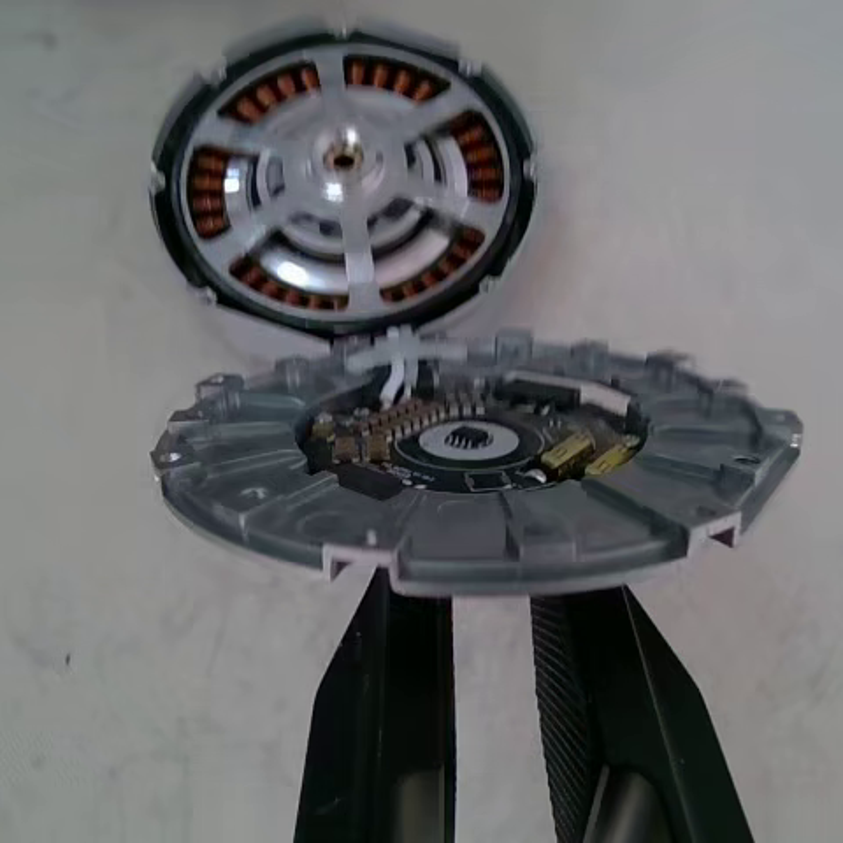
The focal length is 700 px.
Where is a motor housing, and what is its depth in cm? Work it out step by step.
Position in the image: (343, 281)
Endpoints: (152, 172), (533, 191)
Size in pixels = √((533 - 152)² + (191 - 172)²) = 381 px
Actual size ≈ 9.2 cm
Distance = focal length · actual size / size in pixels = 700 · 9.2 / 381 = 16.9 cm
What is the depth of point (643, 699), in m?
0.07
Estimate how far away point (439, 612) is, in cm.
7.4
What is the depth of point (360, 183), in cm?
16.6
